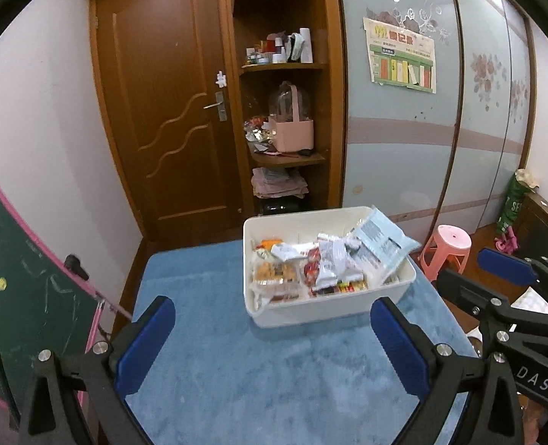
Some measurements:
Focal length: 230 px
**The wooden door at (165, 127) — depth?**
127.7 centimeters

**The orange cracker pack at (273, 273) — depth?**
42.4 centimeters

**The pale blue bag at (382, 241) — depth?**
42.6 centimeters

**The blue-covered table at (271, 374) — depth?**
32.2 centimeters

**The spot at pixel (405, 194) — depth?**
111.6 centimeters

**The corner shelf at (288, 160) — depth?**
98.7 centimeters

